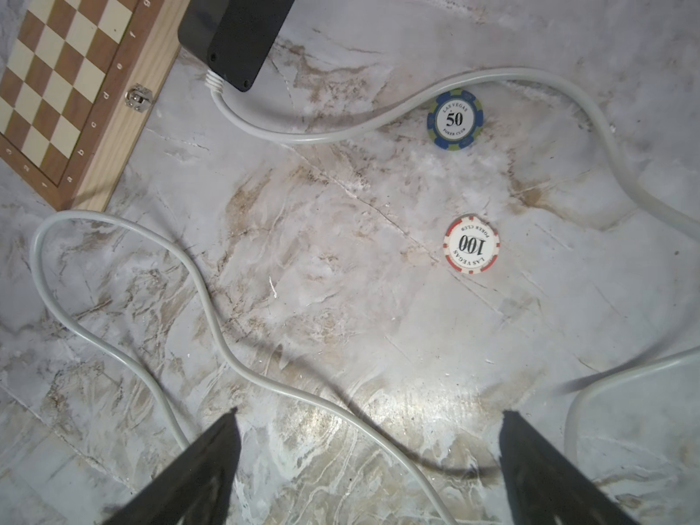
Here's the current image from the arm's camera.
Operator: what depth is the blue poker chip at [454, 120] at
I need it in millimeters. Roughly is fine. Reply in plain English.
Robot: 209 millimeters, roughly.
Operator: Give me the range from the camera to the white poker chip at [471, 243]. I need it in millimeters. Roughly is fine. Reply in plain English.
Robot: Roughly 212 millimeters.
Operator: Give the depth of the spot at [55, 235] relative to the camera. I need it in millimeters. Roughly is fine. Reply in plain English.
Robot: Somewhere near 328 millimeters.
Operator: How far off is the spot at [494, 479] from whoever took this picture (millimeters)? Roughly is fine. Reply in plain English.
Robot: The spot at [494, 479] sits about 223 millimeters away.
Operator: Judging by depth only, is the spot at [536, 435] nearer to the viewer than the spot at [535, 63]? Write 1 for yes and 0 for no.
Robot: 1
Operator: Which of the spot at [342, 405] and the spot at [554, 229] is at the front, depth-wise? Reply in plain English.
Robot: The spot at [554, 229] sits closer.
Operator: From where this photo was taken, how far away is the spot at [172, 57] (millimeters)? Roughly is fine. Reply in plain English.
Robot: 269 millimeters from the camera.
